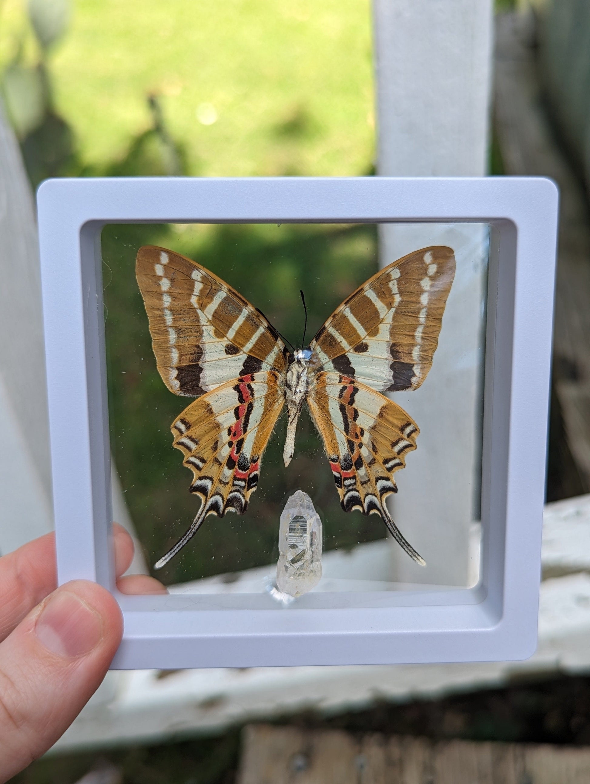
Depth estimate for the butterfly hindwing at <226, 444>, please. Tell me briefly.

Estimated at 16.0 cm.

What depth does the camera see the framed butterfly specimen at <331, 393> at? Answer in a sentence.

That's 15.8 cm.

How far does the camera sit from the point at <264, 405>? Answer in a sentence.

That's 16.0 cm.

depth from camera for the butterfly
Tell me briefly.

Maybe 15.8 cm.

